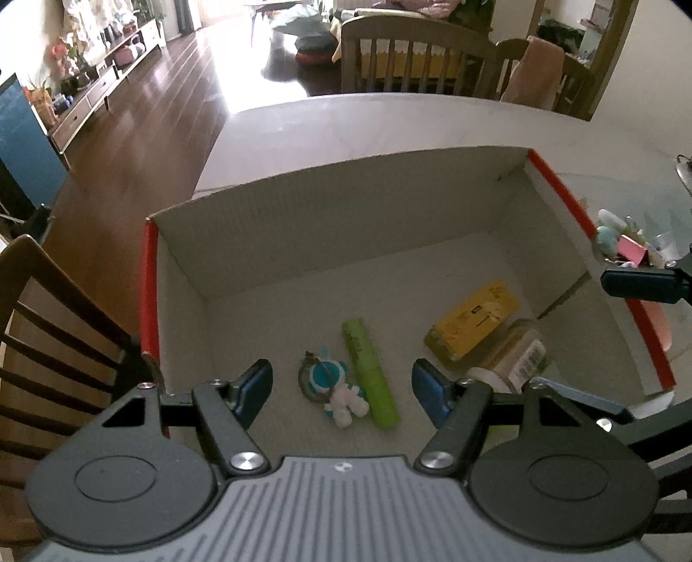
Q: how far between the spot at <153, 88> and the tabletop seen at <346, 126>
(in centimetres) Digits only.
A: 279.9
Q: how far between the spot at <416, 103> and the spot at <576, 355>
(in centimetres) Digits only.
A: 39.8
Q: how far between the spot at <88, 244> and the spot at <569, 322>
(in centimetres) Digits only.
A: 181.0
Q: how far between the spot at <435, 347> and the spot at <90, 395>
(in centimetres) Digits only.
A: 115.3
Q: Please tell me the depth of the tabletop seen at <346, 126> as seen from the camera. (in centimetres) Digits only.
A: 38.3
Q: Tell me the distance from the viewpoint to the spot at <576, 355>. (in centimetres) Digits only.
A: 21.0
Q: How much distance separates the camera from the spot at <88, 244>? (in centimetres) Digits only.
A: 124.5
Q: More than 500 centimetres between the camera and the spot at <153, 88>?
A: No.
